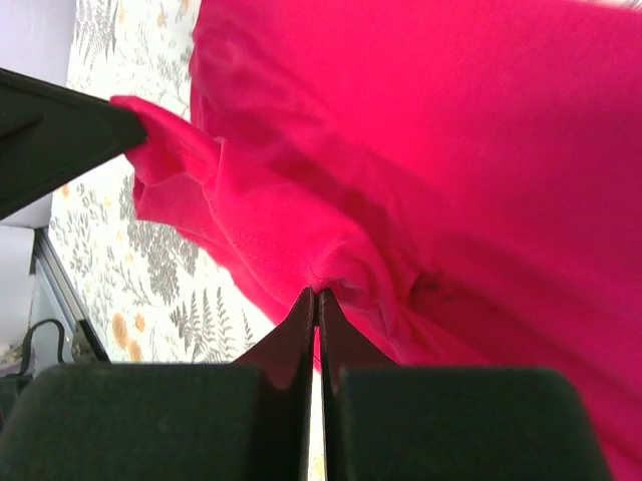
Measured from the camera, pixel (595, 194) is 0.137 m away.
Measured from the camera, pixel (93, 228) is 0.462 m away.
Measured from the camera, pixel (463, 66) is 0.163 m away.
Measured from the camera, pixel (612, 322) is 0.136 m away.
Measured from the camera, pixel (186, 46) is 0.304 m away.
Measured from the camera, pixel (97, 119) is 0.148 m away.
